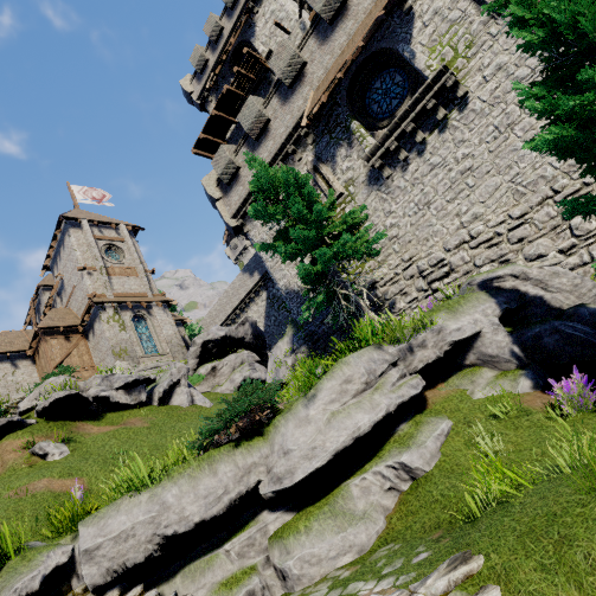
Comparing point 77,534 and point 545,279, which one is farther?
point 545,279

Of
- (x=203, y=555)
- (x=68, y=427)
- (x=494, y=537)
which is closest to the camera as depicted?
(x=494, y=537)

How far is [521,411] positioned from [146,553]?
6.84m

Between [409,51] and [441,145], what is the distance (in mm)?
4013

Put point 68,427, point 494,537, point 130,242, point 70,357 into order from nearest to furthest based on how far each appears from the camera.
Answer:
point 494,537 → point 68,427 → point 70,357 → point 130,242

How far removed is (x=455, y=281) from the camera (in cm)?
1402

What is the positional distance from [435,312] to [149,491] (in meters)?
7.22

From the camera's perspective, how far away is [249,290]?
40378 millimetres

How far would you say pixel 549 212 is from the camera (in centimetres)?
1262

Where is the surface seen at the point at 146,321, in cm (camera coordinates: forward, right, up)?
(3045, -1250, -202)

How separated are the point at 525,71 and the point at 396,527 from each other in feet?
47.9

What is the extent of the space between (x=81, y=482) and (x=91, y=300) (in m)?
20.4

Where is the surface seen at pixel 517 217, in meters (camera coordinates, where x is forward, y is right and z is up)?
(13.07, 7.17, 2.59)

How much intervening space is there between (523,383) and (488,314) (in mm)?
1800

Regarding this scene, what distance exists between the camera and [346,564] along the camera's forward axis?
5500mm

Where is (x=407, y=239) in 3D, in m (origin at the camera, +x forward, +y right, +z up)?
(15.93, 4.40, 2.31)

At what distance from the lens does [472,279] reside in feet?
33.9

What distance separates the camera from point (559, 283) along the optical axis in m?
9.28

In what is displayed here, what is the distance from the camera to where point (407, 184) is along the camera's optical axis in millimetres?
15940

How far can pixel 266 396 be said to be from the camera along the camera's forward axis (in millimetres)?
7468

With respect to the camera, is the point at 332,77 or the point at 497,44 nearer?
the point at 497,44

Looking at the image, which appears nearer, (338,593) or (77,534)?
(338,593)

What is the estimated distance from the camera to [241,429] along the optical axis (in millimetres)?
7602
